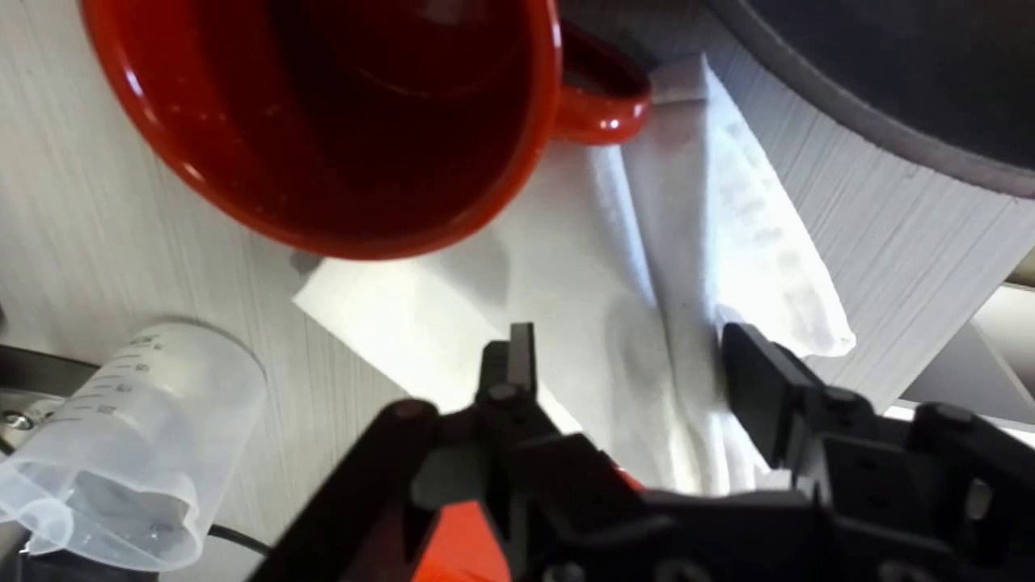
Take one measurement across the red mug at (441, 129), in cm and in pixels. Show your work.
Real size: about 10.5 cm
Endpoints: (139, 129), (637, 129)
Size in pixels = 637 - 139 = 498 px
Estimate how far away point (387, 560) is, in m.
0.090
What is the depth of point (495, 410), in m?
0.118
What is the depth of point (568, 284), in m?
0.199
